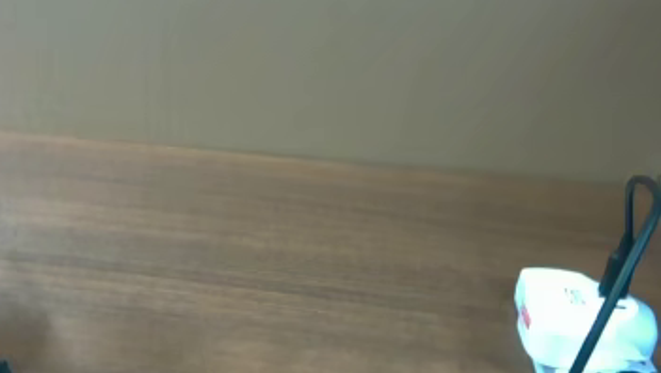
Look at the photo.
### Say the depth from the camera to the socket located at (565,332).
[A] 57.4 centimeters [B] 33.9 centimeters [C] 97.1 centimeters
[B]

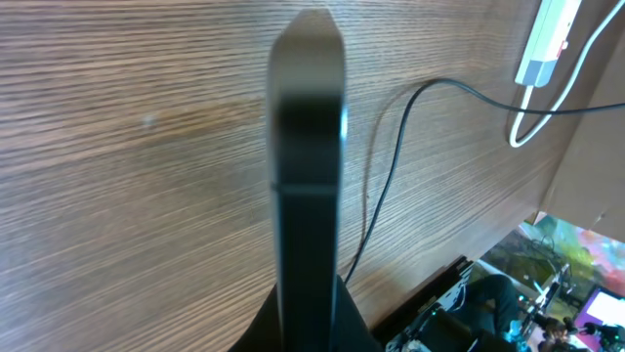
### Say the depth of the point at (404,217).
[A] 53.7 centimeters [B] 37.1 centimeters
[B]

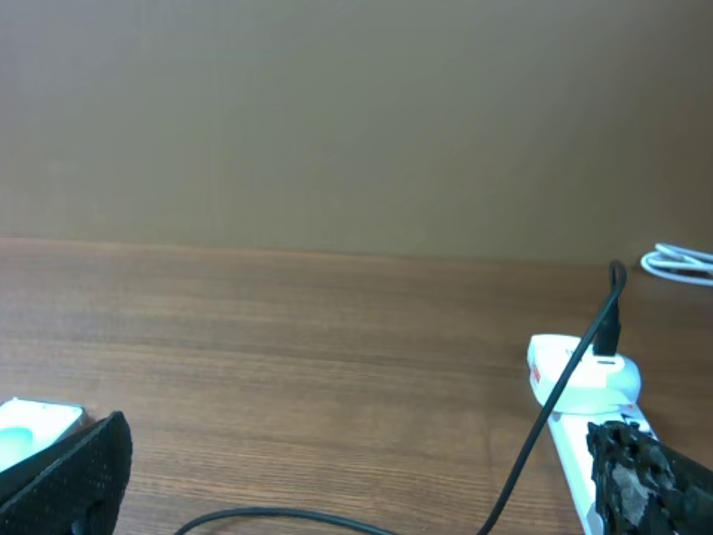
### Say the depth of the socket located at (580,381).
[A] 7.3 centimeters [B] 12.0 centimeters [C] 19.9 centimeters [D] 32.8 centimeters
[D]

